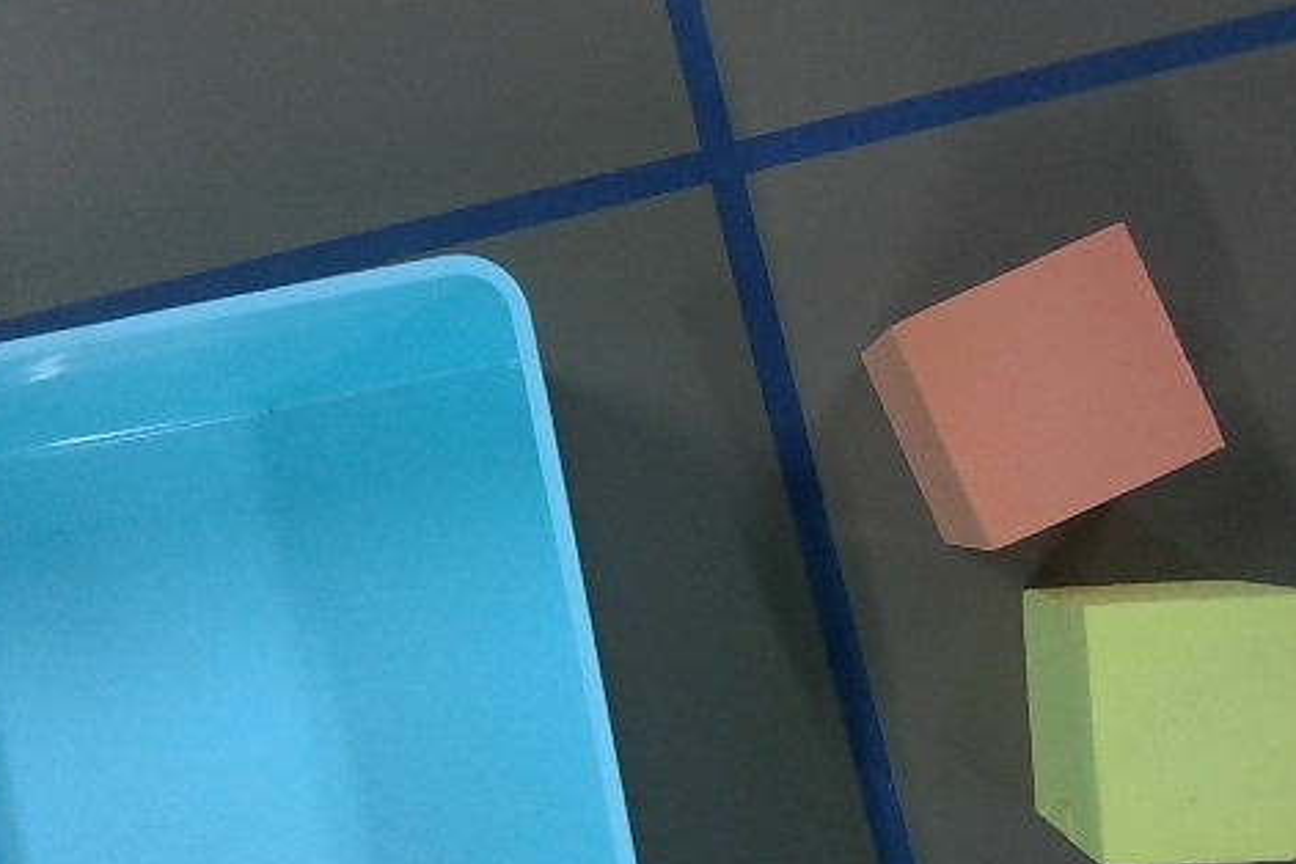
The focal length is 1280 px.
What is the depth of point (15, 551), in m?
0.37
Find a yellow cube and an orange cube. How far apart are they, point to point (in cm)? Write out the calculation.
Yellow cube: at (1187, 722), depth ≈ 31.3 cm
Orange cube: at (1041, 386), depth ≈ 31.5 cm
Offset across the image ≈ 9.0 cm
Depth offset = 31.5 - 31.3 = 0.2 cm
Straight-line distance = √(offset across the image² + depth offset²) = √(9.0² + 0.2²) = 9.0 cm
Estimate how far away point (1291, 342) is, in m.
0.37
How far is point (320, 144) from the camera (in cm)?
37.5
